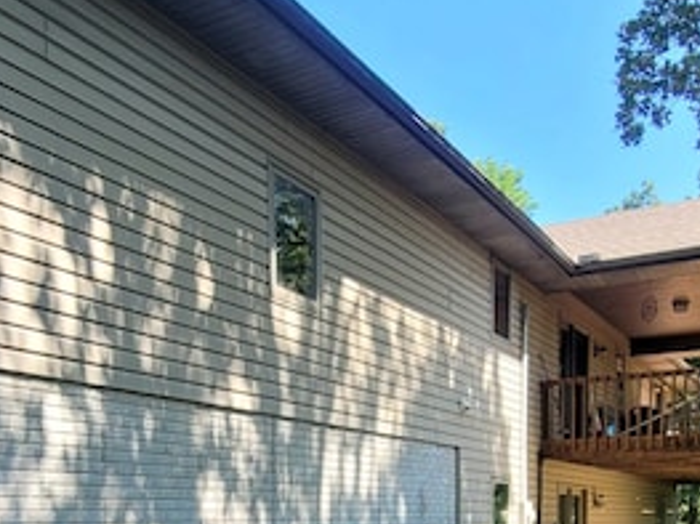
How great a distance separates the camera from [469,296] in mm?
11204

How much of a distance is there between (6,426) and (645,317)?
45.6 ft

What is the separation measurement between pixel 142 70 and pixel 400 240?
368 centimetres

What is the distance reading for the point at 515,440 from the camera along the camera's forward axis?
40.0 ft

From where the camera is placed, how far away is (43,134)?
598 cm

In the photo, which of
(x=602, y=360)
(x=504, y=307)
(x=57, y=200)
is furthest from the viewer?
(x=602, y=360)

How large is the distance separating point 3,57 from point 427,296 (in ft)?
17.8

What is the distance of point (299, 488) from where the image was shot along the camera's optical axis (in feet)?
25.1

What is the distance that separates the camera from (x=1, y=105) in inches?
226

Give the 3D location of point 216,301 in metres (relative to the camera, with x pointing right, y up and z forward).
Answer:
(-1.00, -0.35, 7.07)

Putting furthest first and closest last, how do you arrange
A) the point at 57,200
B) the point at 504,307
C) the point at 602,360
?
1. the point at 602,360
2. the point at 504,307
3. the point at 57,200

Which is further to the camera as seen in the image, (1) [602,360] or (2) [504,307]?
(1) [602,360]

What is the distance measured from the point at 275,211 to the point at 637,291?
8994mm

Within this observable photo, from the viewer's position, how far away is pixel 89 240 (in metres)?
6.15

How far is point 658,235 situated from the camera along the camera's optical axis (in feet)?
43.3

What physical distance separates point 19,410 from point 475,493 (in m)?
6.74

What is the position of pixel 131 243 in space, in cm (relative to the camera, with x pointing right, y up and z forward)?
(-146, 8, 647)

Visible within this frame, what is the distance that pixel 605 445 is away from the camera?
40.9 feet

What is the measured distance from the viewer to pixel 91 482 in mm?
5834

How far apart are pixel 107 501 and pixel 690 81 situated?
17.8 ft

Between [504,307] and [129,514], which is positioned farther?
[504,307]

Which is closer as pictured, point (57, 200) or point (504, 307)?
point (57, 200)

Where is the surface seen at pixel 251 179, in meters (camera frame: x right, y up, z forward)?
(-0.77, 0.65, 7.69)
